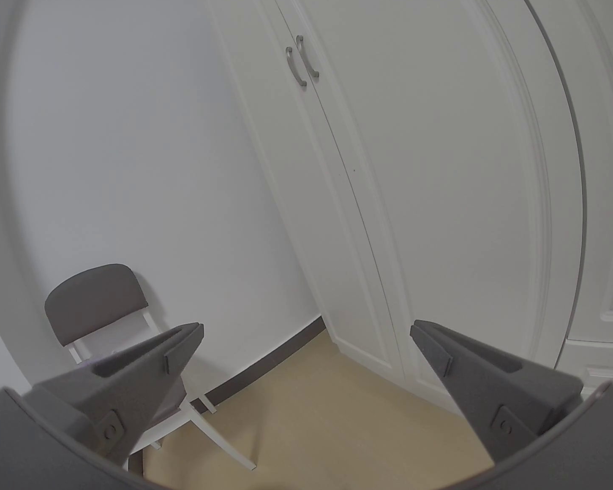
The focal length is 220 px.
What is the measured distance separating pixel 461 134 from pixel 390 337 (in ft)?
1.832

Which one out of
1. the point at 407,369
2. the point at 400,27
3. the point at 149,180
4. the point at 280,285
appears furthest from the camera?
the point at 280,285

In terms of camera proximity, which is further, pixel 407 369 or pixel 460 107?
pixel 407 369

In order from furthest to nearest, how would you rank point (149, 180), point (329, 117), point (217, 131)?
point (217, 131) > point (149, 180) > point (329, 117)

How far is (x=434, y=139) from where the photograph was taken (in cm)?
27.6

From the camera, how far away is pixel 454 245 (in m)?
0.331

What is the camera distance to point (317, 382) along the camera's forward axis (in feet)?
2.911

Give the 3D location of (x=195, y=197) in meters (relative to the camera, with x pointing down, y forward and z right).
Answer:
(-0.187, 0.816, -0.455)

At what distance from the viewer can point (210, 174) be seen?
0.842 m

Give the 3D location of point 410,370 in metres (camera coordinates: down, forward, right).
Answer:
(0.393, 0.595, 0.318)

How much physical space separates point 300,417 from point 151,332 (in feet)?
2.195

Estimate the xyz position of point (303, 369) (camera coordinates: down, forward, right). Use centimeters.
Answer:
(59.7, 98.4, -1.1)

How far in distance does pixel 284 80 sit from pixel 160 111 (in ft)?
2.030

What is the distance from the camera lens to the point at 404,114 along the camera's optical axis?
0.949 feet

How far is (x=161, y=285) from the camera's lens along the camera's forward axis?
0.765 m

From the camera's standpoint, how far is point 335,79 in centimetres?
34.5

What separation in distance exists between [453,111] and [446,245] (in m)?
0.219

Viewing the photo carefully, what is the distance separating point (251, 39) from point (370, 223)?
615 mm

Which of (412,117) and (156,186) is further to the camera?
(156,186)

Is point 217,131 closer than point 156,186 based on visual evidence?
No

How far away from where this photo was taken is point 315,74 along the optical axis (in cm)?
36.6

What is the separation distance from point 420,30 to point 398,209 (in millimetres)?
304

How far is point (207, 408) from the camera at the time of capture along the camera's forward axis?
0.856 m
